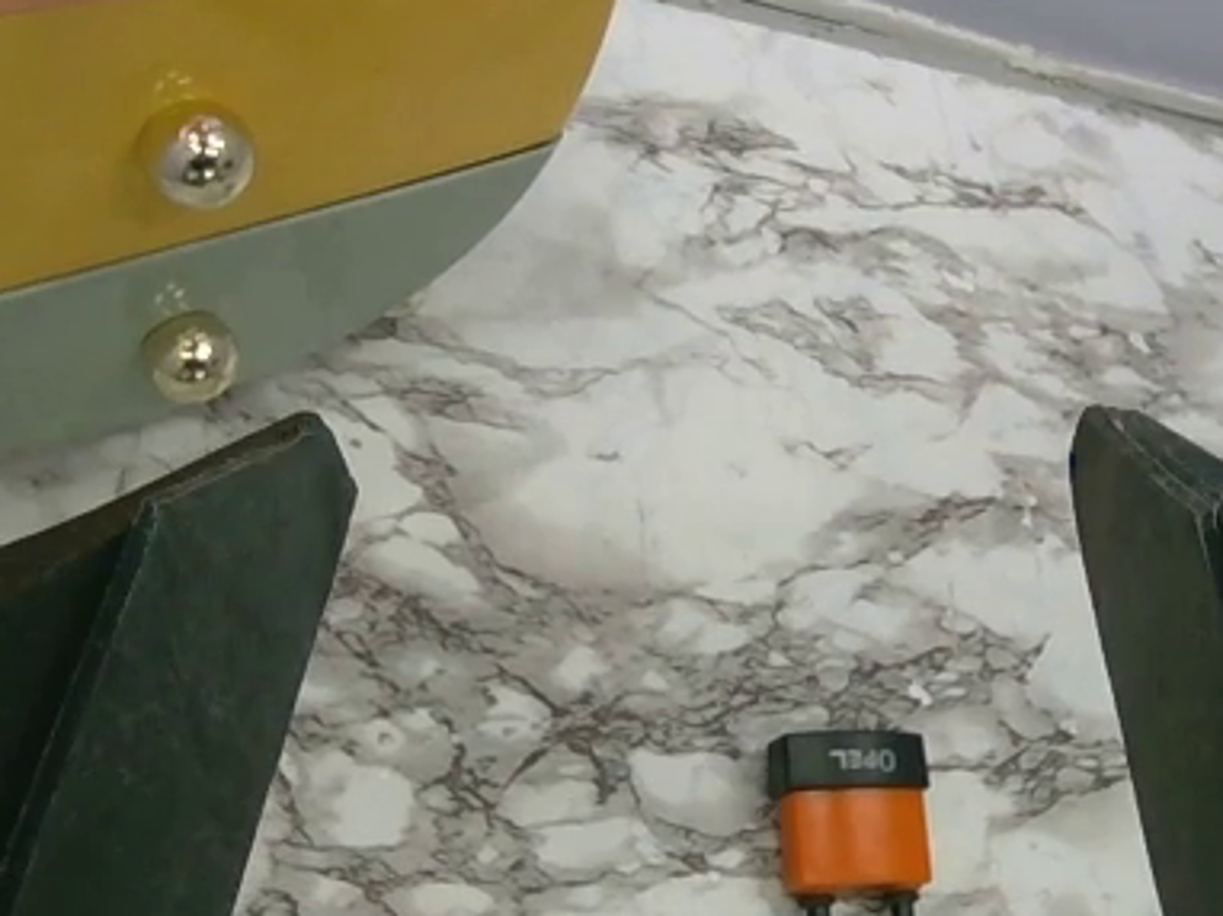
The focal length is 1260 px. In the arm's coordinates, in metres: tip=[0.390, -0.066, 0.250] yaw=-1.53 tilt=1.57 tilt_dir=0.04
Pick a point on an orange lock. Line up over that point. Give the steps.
Orange lock: at (843, 786)
Going straight down, the gripper lands at: (411, 911)
Offset right in the image ≈ 0.112 m
Offset up in the image ≈ 0.035 m
Image right, in the arm's axes = (cos(yaw), sin(yaw)) = (cos(-1.53), sin(-1.53)) = (0.041, -0.999)
Image up, in the arm's axes = (-sin(yaw), cos(yaw)) = (0.999, 0.041)
Move = offset right · image right + offset up · image up = 0.112 · (0.041, -0.999) + 0.035 · (0.999, 0.041) = (0.040, -0.110) m
New position = tip + move = (0.390, -0.066) + (0.040, -0.110) = (0.430, -0.176) m
Distance to move = √(0.040² + (-0.110)²) = 0.117 m
Lined up already (within 0.02 m)? 0.117 ≥ 0.02, so no
